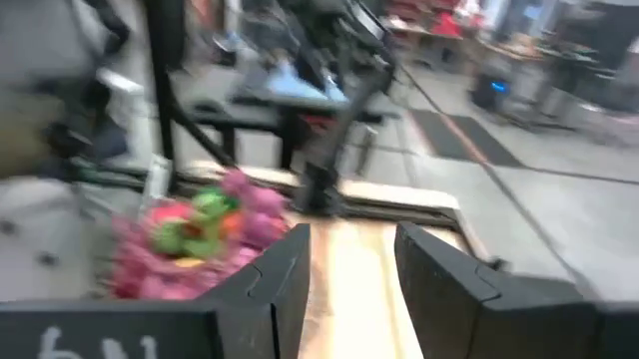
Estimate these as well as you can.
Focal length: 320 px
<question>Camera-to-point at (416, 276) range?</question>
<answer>84 mm</answer>
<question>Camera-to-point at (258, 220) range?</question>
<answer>553 mm</answer>
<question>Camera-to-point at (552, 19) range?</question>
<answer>4673 mm</answer>
